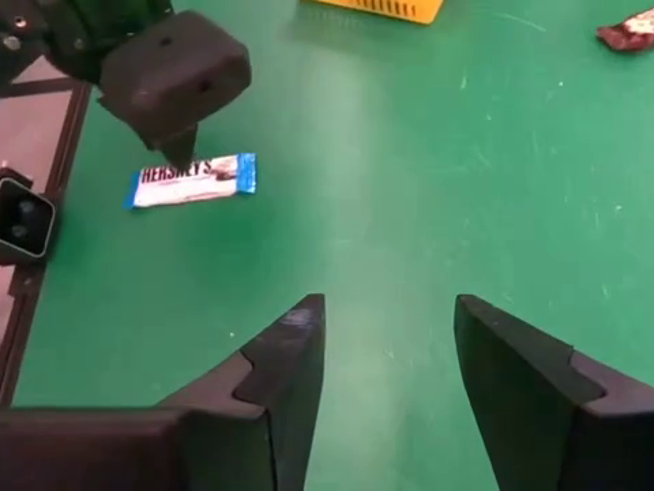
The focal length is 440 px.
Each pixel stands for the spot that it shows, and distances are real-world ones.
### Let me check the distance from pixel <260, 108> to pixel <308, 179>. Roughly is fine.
3 in

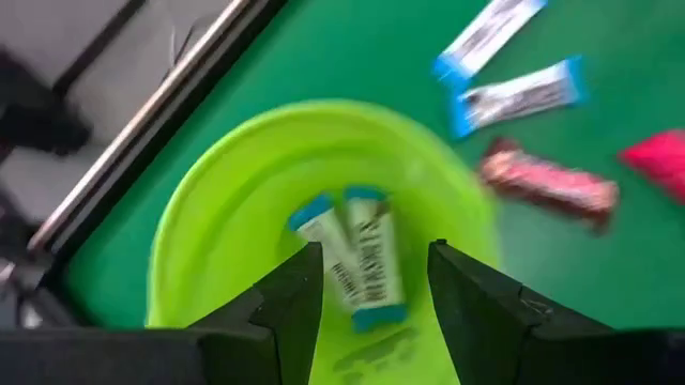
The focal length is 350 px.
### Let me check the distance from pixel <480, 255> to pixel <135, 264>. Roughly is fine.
10 in

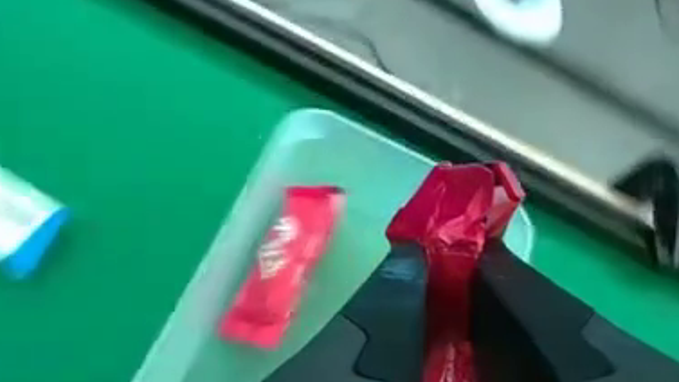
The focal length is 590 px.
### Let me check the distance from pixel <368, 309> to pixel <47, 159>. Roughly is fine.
11 in

